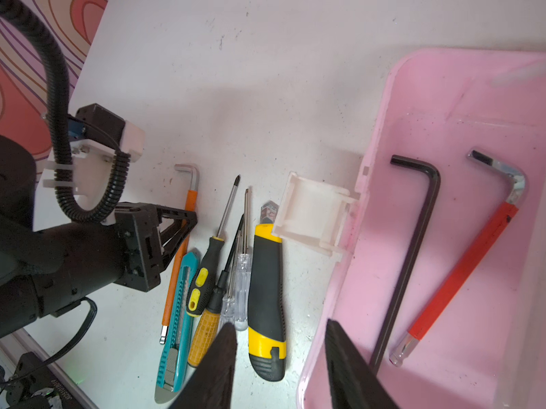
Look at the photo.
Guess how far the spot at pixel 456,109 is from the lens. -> About 19.9cm
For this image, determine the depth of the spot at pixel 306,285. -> About 23.7cm
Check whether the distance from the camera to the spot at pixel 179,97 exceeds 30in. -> No
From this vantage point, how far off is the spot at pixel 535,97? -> About 15.6cm
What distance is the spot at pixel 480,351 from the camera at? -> About 17.9cm
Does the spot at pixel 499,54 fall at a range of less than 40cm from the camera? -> Yes
